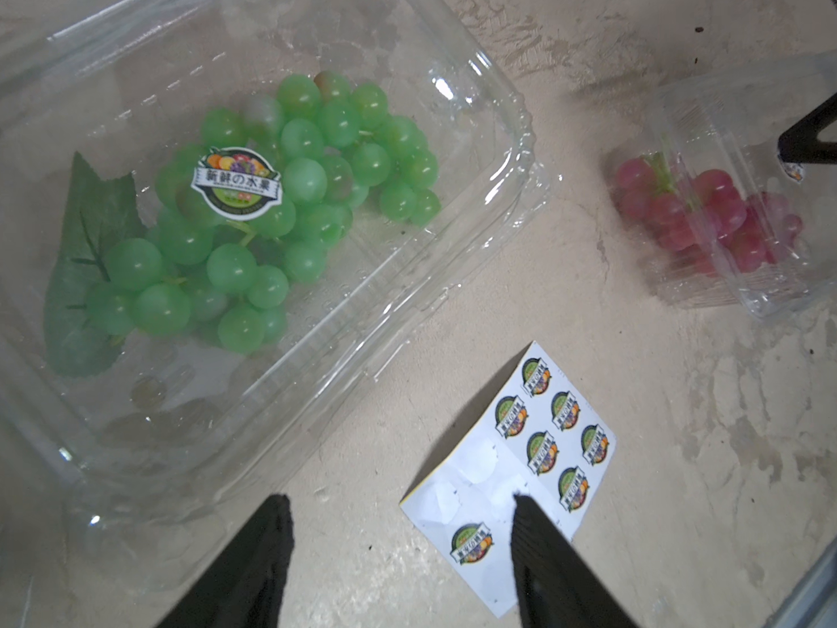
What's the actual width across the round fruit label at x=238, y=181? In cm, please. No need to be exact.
Probably around 2 centimetres.

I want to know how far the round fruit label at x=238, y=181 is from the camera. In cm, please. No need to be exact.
I'd estimate 11 centimetres.

